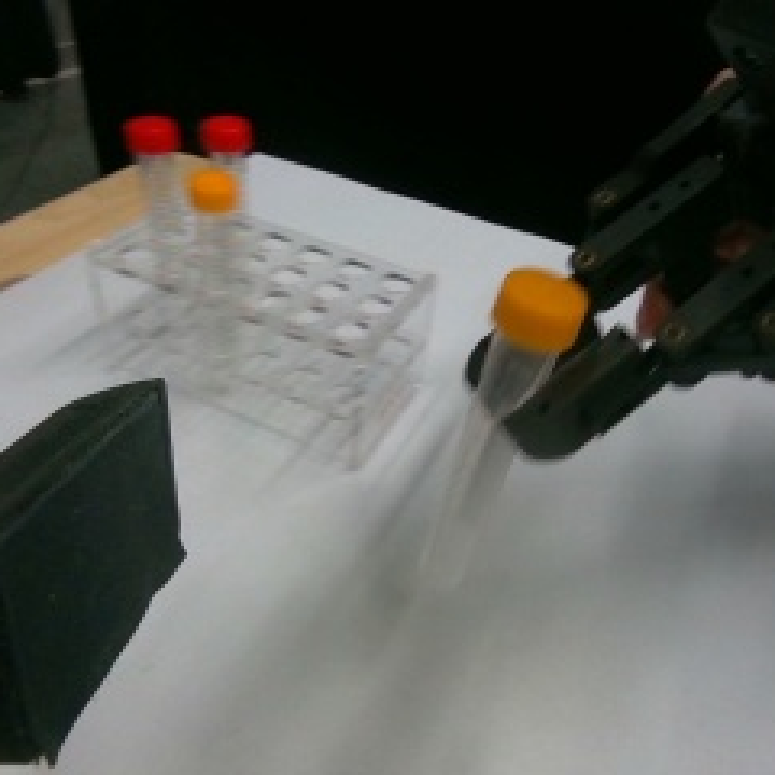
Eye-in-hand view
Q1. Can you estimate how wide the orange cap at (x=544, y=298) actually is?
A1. 2.1 cm

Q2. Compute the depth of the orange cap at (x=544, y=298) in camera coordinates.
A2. 16.6 cm

